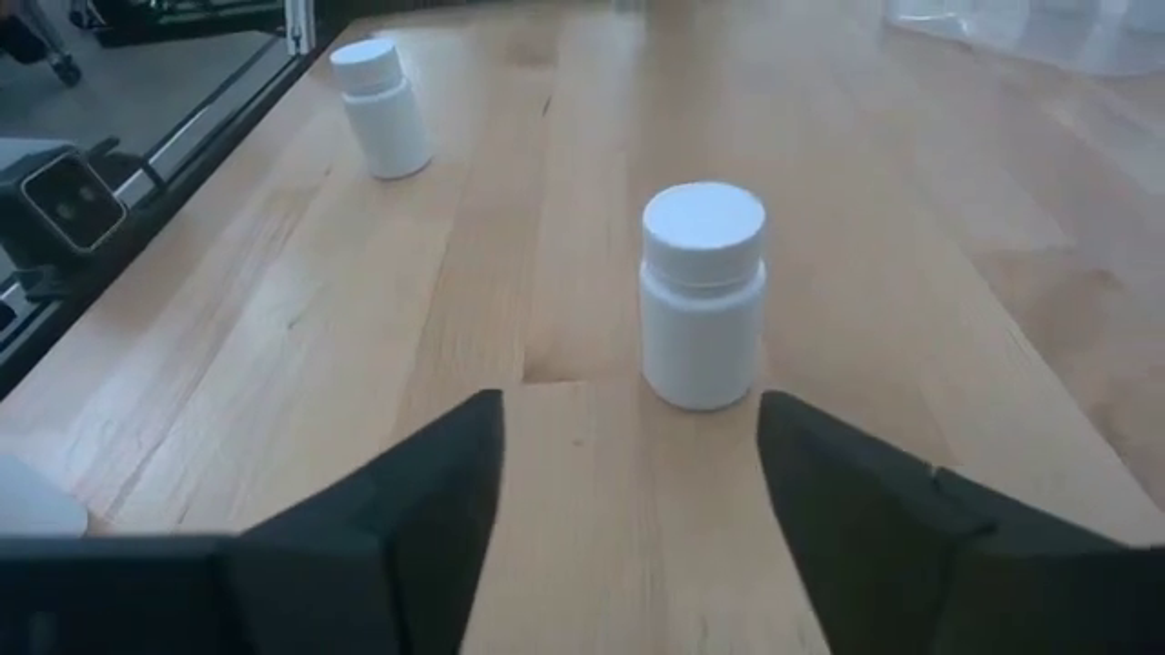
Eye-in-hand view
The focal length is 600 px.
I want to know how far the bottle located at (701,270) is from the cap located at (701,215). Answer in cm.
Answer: Around 1.8 centimeters
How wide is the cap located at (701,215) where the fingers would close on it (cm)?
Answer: Around 3.4 centimeters
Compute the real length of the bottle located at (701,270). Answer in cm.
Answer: Around 7.7 centimeters
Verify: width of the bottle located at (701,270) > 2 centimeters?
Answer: Yes
